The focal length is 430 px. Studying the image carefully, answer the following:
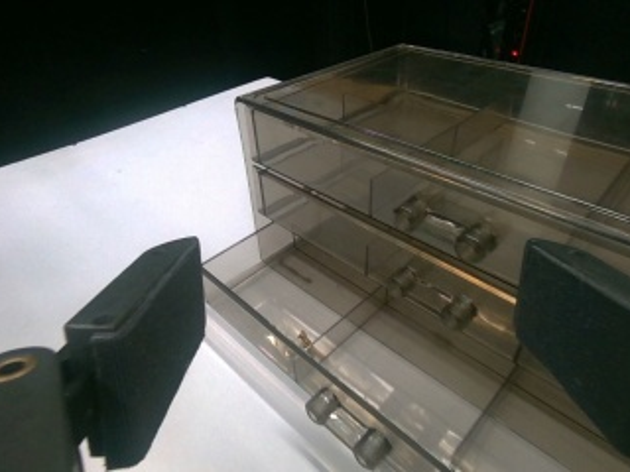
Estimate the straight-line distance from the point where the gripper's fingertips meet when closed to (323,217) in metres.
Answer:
0.092

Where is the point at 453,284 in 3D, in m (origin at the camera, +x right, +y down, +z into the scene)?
(0.053, 0.018, 0.163)

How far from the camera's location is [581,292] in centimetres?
7.6

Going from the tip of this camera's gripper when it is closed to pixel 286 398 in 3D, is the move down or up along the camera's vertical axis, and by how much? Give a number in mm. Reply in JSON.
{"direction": "down", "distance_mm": 65}

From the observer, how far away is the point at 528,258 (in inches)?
3.55

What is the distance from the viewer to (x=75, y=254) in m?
0.282

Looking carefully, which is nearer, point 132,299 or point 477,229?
point 132,299

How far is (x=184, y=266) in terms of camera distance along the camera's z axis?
84 millimetres

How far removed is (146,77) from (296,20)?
0.567 metres

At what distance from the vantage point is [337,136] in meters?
0.174

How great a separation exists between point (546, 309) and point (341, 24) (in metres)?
1.465

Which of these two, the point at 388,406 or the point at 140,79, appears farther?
the point at 140,79

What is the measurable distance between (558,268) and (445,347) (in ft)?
0.441

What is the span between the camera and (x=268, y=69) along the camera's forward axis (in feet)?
4.684

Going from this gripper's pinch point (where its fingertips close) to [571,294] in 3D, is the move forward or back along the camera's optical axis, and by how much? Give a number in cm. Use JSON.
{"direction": "back", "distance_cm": 3.4}

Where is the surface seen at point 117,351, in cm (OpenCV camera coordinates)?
(-2.9, 1.7, 6.2)

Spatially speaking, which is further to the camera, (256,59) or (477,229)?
(256,59)

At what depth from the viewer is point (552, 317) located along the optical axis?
0.084 metres

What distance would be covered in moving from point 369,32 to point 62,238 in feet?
4.404

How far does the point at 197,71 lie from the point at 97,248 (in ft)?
3.590

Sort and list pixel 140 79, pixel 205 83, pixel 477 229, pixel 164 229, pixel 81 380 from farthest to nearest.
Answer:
pixel 205 83, pixel 140 79, pixel 164 229, pixel 477 229, pixel 81 380

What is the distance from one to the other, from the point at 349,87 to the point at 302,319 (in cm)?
13.0

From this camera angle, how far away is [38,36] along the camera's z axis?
2.951 ft

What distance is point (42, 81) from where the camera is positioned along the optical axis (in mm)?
931

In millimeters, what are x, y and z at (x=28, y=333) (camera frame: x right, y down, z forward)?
(-156, 53, 229)

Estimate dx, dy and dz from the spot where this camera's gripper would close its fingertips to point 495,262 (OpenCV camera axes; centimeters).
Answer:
(5.3, 0.0, 3.3)

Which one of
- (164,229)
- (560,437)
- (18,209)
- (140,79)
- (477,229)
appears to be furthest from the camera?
(140,79)
